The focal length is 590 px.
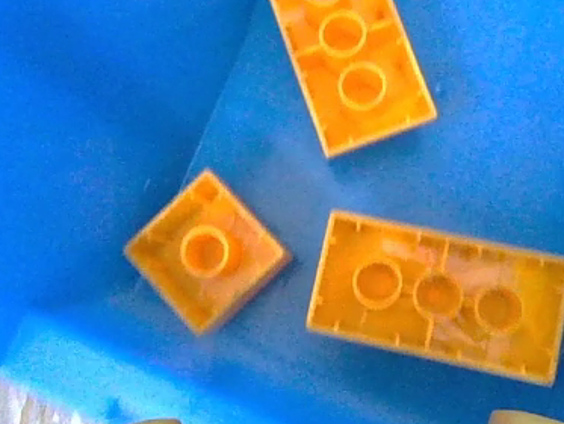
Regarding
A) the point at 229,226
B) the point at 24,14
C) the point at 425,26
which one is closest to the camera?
the point at 24,14

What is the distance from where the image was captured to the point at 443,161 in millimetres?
176

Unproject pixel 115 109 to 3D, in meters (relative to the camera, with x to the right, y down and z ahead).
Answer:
(-0.037, -0.023, 0.137)

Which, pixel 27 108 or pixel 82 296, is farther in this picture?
pixel 82 296

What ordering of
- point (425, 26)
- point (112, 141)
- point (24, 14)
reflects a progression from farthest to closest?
point (425, 26), point (112, 141), point (24, 14)

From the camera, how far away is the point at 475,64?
0.586 ft

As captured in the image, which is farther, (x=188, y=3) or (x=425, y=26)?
(x=425, y=26)

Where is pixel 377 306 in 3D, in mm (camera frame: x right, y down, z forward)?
(25, 24, 150)

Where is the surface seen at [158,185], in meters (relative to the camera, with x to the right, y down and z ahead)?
(-0.034, -0.007, 0.169)

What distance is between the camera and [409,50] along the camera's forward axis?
0.519ft

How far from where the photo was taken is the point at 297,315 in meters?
0.175

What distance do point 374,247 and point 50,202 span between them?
78mm

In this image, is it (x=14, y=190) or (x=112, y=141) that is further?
(x=112, y=141)

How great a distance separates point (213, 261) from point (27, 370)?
5.3 cm

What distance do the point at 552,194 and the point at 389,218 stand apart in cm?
4.9

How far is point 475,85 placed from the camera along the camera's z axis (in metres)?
0.178

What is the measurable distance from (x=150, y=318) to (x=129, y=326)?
1.1cm

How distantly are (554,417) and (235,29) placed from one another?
14.5 centimetres

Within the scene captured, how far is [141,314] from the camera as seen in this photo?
0.521 ft

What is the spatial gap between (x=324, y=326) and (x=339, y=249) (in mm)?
21

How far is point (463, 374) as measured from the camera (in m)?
0.166

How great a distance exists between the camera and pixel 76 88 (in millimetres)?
121

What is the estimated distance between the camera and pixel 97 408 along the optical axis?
12.8cm
